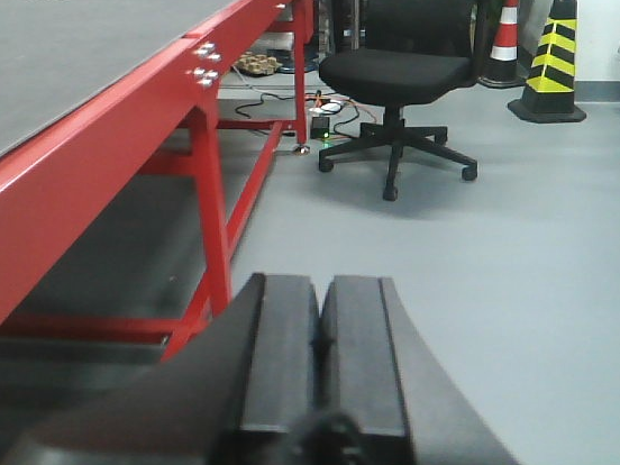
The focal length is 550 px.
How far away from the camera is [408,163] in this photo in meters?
2.36

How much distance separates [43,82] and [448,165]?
1.90m

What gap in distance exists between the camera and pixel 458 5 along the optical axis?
207.1 centimetres

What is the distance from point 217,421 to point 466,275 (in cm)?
163.5

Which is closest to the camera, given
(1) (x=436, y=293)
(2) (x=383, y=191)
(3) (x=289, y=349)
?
(3) (x=289, y=349)

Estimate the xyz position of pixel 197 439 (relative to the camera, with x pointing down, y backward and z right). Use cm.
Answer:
(2.4, -6.9, -1.3)

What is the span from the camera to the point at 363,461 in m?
0.08

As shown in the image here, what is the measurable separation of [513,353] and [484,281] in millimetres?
292

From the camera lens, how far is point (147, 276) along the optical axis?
167.0 centimetres

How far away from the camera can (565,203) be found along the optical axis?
6.562ft

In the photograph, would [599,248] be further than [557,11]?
No

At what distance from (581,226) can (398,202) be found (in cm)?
60.5

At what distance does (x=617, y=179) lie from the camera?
2171 millimetres

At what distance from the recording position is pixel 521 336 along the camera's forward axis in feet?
4.61

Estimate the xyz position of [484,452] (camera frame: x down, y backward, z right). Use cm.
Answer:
(2.8, -7.4, 2.2)

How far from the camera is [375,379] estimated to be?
8.9cm

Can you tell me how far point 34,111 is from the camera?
0.55 metres

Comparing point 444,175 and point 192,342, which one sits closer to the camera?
point 192,342

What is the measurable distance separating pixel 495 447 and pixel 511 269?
168.4cm

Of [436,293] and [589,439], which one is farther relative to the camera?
[436,293]

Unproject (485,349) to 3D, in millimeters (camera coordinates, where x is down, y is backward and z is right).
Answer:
(278, -1364, 419)

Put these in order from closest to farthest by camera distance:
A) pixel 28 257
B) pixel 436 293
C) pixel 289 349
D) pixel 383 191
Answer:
pixel 289 349 → pixel 28 257 → pixel 436 293 → pixel 383 191

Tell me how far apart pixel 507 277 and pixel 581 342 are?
28.6 cm
